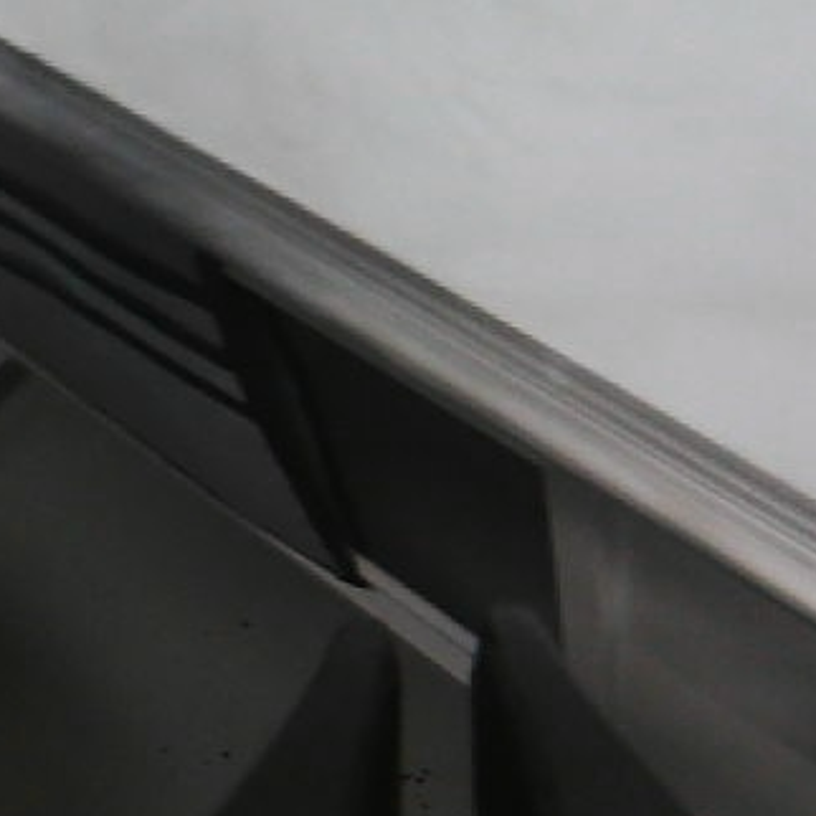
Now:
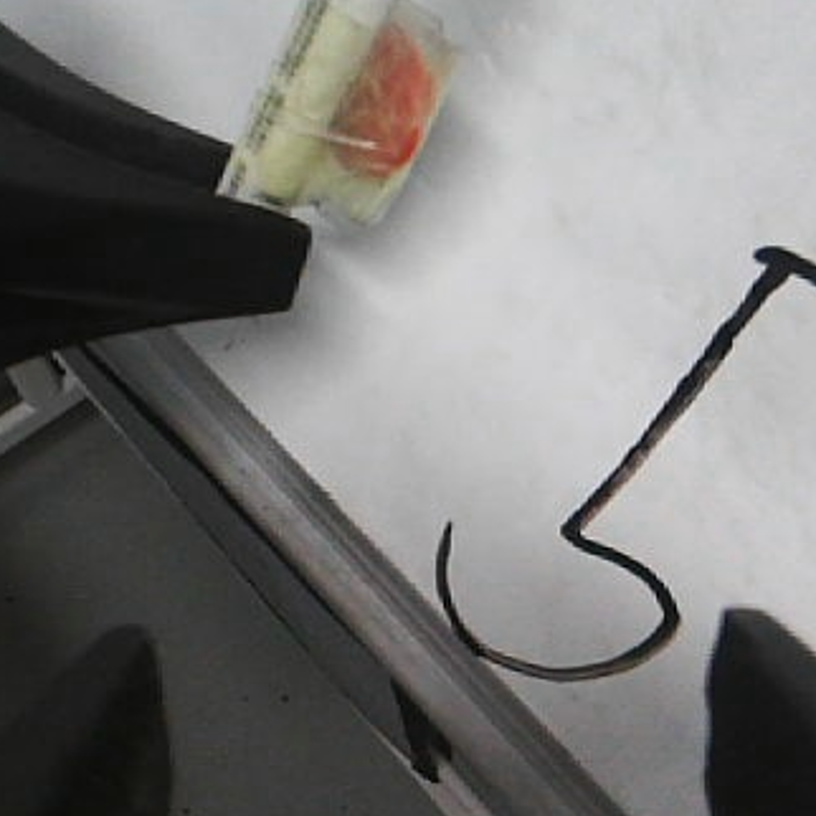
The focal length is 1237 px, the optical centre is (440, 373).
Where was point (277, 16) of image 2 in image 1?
out of view
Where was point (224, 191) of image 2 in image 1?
moved
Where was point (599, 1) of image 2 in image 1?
out of view
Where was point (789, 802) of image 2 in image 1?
on the gripper
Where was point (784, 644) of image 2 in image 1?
on the gripper
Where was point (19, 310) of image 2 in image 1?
moved
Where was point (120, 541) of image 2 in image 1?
[56, 508]
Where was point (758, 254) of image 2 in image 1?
out of view
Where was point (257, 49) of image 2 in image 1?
out of view
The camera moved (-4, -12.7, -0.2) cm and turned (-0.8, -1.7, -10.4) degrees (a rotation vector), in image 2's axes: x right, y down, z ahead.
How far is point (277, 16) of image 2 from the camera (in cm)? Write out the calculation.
Match in image 1: out of view, so can't triangulate
Depth by eye ~ 30.9 cm
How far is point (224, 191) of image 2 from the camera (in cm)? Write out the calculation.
Match in image 1: it moved, so can't triangulate
Depth by eye ~ 24.6 cm
